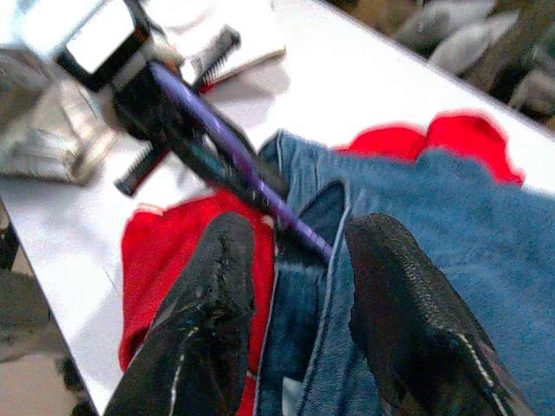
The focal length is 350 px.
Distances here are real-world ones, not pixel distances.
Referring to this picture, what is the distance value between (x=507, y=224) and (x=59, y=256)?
345 millimetres

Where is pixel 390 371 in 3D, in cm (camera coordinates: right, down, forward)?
(2.4, 3.5, 7.1)

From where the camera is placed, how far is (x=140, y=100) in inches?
7.83

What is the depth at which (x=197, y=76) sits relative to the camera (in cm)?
21.9

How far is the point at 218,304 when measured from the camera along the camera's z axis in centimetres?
6.2

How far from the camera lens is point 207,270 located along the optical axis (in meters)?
0.07

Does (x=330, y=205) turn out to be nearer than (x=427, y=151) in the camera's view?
Yes

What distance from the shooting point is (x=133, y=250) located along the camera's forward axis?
26.5cm

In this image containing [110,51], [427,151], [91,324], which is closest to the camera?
[110,51]

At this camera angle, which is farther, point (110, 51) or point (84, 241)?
point (84, 241)

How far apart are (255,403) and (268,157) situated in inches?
8.12

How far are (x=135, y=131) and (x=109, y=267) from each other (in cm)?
10.9

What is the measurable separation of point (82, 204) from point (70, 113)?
0.367 ft

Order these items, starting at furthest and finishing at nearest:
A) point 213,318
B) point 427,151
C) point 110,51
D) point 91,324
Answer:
point 427,151 > point 91,324 > point 110,51 > point 213,318

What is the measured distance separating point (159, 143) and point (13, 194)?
161 millimetres

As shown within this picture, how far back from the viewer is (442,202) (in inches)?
11.12

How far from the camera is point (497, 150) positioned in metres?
0.44

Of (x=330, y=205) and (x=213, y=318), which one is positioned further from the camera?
(x=330, y=205)

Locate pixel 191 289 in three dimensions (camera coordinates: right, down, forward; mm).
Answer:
(-15, 16, 65)

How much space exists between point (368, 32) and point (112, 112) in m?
0.62

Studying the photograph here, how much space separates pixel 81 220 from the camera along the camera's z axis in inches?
11.26

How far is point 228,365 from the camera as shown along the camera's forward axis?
65 mm

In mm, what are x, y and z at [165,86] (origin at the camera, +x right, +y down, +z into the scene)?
(-54, -58, 176)
